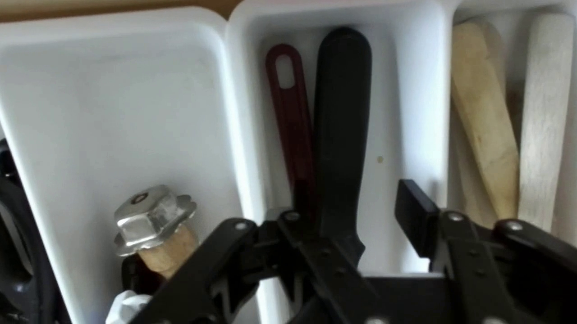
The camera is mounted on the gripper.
please estimate depth for the spot at pixel column 315, row 267
3.5 inches

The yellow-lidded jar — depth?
Not in view

What depth would a depth sensor at the camera report for the bottle stopper?
6.3 inches

Is a broad black handle in the frame? Yes or no?
Yes

Locate a thin red handle with one point.
column 293, row 117

Depth of the spot at pixel column 429, row 211 from the viewer?
5.2 inches

